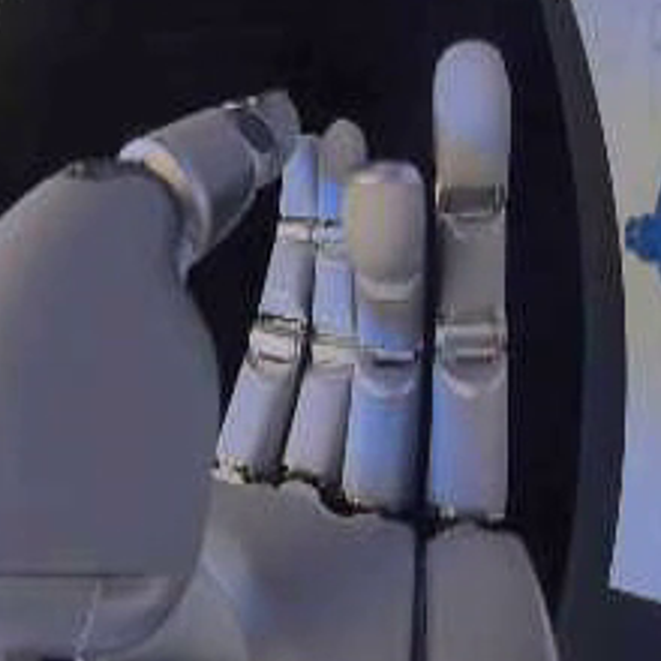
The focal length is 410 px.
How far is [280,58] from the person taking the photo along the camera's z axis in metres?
0.736

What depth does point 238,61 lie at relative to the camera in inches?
29.71

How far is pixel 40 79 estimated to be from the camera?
0.844 meters

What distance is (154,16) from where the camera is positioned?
0.816 metres

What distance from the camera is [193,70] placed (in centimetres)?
77.2

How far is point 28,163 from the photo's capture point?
2.626 feet

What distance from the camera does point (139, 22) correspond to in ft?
2.690
